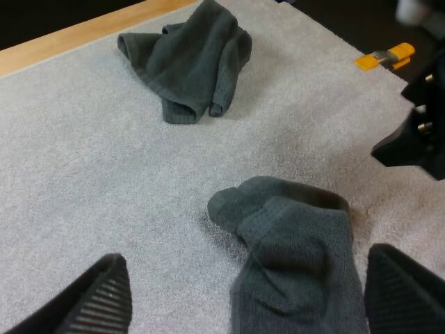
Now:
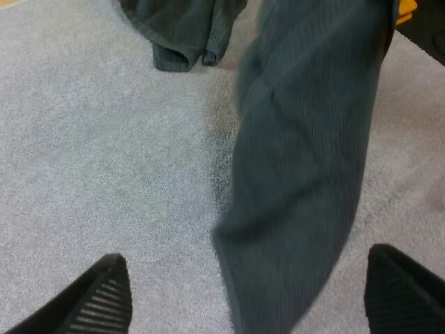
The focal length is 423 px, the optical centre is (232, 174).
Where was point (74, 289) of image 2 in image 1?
on the gripper
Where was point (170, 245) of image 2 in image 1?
[182, 296]
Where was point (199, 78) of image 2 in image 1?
[206, 129]
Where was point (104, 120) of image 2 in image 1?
[116, 173]
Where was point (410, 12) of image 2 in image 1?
[408, 57]
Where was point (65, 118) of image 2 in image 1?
[79, 173]
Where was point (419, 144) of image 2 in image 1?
[425, 185]
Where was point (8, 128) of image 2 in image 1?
[25, 185]
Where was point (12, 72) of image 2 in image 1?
[28, 130]
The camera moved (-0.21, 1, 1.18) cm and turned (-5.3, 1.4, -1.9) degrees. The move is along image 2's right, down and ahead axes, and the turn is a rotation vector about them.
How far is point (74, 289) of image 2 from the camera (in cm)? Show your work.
Same point in image 1: it moves with the camera, so can't triangulate
Depth by eye ≈ 8.2 cm
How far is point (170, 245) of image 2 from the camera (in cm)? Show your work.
Same point in image 1: (182, 296)
Lens distortion: small
With the camera's turn undone = (182, 296) rotated by (5.3, -1.4, 1.9) degrees = (169, 253)
Disparity in y = 253 − 245 = 8 px, too small to triangulate
Depth by eye ≈ 41.4 cm
